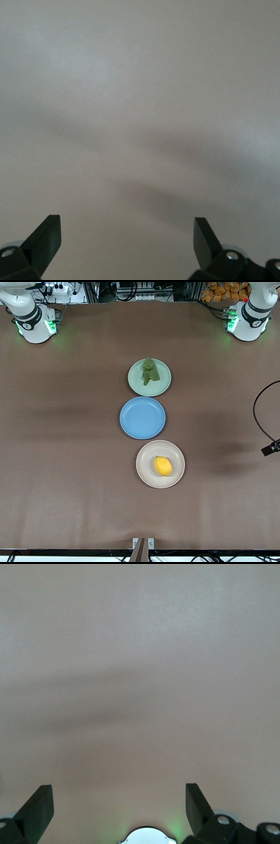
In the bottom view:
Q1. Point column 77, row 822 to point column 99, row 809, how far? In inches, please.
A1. Approximately 3.5 inches.

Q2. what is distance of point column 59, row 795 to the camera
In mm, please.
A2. Maybe 683 millimetres.

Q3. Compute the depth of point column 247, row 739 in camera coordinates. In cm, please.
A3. 63.0 centimetres, roughly.

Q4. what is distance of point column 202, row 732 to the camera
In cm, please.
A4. Point column 202, row 732 sits about 62.6 centimetres away.

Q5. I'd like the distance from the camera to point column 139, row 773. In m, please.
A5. Around 0.659 metres.

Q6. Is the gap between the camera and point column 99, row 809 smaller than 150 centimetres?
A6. yep

